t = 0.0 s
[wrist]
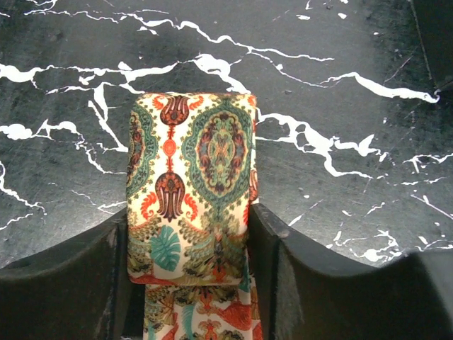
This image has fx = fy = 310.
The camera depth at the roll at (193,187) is 4.5 inches.
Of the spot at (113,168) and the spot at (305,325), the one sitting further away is the spot at (113,168).
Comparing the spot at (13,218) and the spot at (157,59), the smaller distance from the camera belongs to the spot at (13,218).
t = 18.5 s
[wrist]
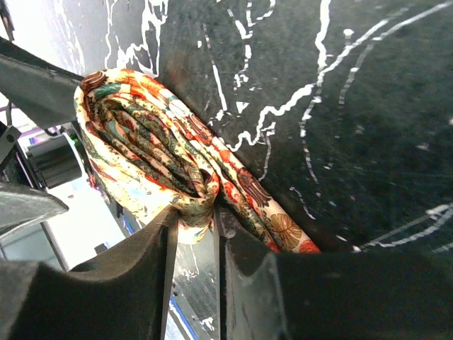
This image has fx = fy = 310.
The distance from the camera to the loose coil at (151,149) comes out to 5.9 inches.
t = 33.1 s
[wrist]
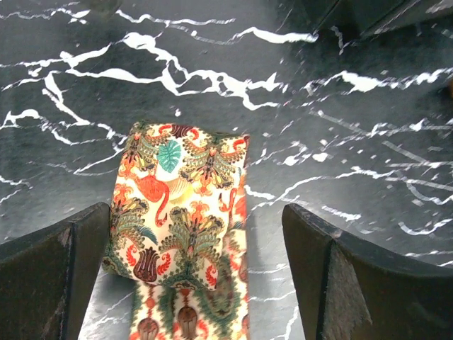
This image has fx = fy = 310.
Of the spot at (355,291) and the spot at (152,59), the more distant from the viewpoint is the spot at (152,59).
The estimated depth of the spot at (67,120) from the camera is 7.4 inches.
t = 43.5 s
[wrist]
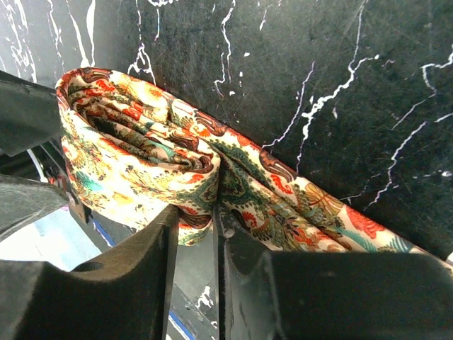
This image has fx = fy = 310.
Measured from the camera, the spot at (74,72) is 5.6 inches away.
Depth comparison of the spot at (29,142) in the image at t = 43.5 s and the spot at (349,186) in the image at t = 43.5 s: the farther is the spot at (29,142) in the image at t = 43.5 s.
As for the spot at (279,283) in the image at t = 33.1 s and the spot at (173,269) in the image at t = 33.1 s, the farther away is the spot at (279,283) in the image at t = 33.1 s.
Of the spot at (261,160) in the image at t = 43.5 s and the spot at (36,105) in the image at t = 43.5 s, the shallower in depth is the spot at (261,160) in the image at t = 43.5 s.
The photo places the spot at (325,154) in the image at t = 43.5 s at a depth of 4.1 inches.
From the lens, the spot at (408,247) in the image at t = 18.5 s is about 3.2 inches away.
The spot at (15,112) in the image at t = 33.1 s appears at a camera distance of 7.2 inches.
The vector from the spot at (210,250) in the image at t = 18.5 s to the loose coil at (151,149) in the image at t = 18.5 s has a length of 3.2 inches.
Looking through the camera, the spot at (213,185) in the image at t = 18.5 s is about 5.3 inches away.
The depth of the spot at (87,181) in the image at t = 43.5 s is 5.7 inches.
